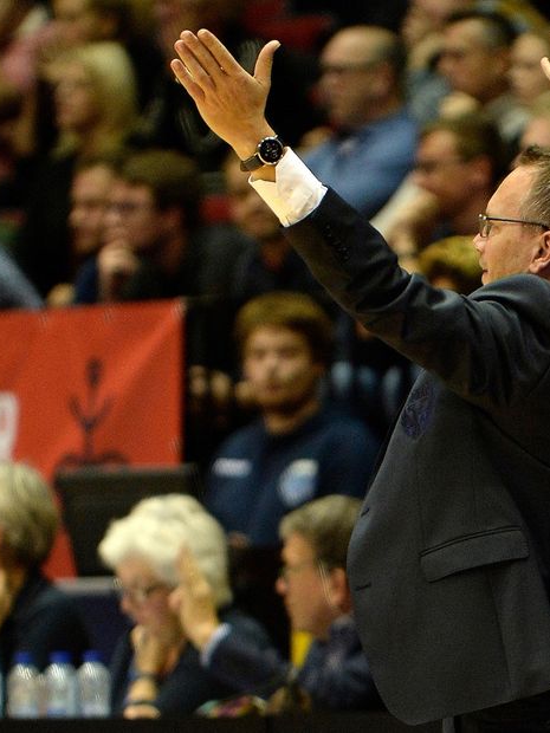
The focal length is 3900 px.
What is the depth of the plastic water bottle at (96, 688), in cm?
1292.2
